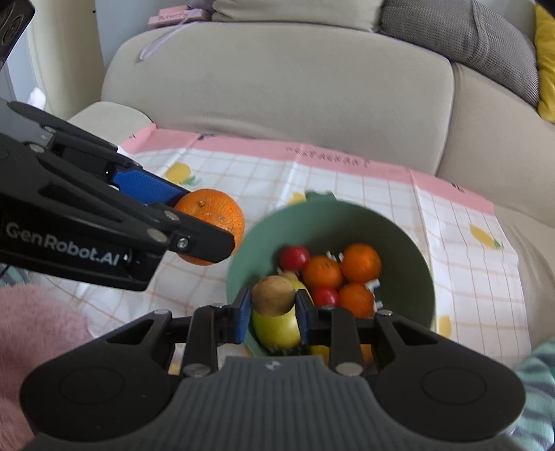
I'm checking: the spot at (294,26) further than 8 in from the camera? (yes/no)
Yes.
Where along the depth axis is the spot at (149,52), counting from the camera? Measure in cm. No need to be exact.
It's about 51 cm away.
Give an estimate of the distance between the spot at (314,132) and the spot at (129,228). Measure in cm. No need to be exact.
Somewhere around 53 cm.
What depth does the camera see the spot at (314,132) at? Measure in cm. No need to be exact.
Looks like 54 cm.
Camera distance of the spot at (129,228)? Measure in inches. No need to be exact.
Maybe 3 in.
